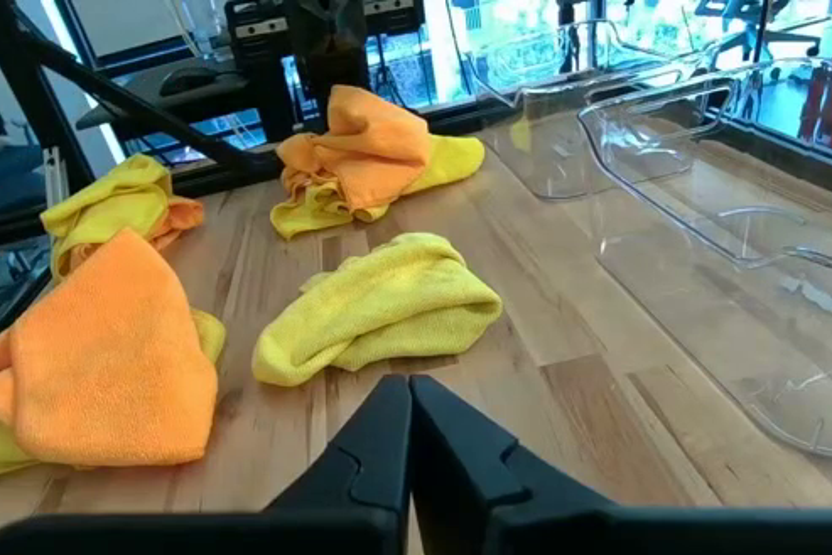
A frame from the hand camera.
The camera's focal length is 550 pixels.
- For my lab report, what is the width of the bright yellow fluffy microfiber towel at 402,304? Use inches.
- 2.7 inches
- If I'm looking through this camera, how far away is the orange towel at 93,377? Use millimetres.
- 345 millimetres
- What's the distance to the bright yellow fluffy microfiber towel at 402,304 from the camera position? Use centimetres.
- 35.0 centimetres
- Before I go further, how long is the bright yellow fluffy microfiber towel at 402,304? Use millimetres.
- 144 millimetres
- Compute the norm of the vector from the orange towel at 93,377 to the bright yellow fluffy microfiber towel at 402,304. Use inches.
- 7.9 inches
